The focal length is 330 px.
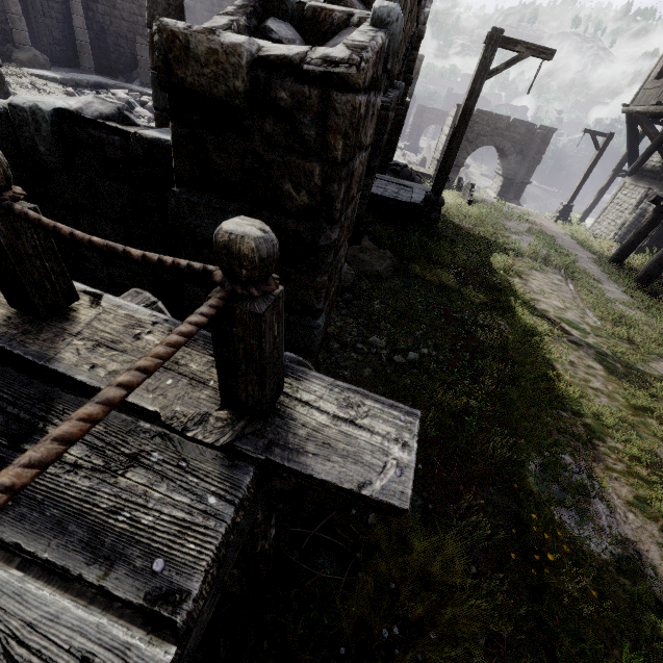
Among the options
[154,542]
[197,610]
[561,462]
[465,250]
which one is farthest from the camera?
[465,250]

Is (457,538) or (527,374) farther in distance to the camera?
(527,374)

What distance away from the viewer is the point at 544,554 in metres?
3.02

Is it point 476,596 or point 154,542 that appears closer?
point 154,542

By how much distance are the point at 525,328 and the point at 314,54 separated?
595 cm

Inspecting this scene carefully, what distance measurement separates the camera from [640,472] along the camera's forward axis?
3946 mm

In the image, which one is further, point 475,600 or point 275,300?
point 475,600

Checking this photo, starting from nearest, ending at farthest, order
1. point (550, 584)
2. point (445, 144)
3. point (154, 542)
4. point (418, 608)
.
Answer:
point (154, 542) < point (418, 608) < point (550, 584) < point (445, 144)

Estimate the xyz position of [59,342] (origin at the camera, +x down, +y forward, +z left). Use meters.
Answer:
(0.05, 1.45, 1.19)

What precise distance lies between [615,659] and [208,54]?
502 centimetres

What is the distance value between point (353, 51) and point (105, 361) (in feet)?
7.58

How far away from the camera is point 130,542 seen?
1020mm

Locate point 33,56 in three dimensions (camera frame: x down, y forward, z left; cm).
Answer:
(-1255, 1516, 1360)

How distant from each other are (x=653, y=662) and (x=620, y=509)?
51.6 inches

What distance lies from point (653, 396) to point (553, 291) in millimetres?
3459

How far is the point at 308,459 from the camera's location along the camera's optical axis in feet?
4.36

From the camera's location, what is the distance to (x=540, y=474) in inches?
146

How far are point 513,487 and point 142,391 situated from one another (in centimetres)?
384

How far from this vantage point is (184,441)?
1293 mm

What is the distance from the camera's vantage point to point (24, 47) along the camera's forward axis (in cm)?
1481

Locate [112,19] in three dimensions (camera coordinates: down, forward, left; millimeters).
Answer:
(-17737, 18870, 12428)

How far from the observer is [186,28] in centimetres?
209

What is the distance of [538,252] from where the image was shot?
10190 mm
